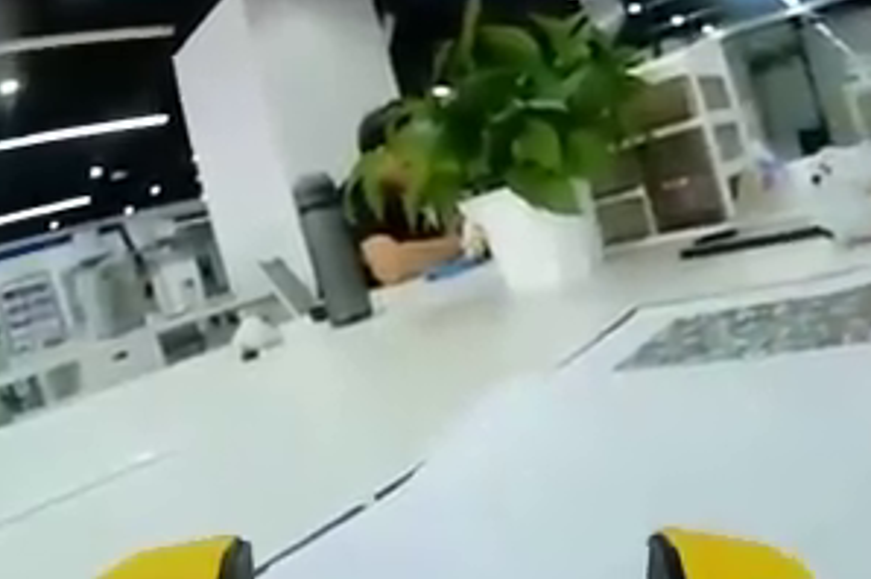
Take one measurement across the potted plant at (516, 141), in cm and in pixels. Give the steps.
Actual size: about 29.1 cm
Edges: (473, 223), (582, 17)
Apparent size = sqrt((582 - 473)^2 + (223 - 17)^2) = 233 px
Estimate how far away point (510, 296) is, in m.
0.77
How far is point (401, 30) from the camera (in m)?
4.48
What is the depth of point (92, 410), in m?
0.74
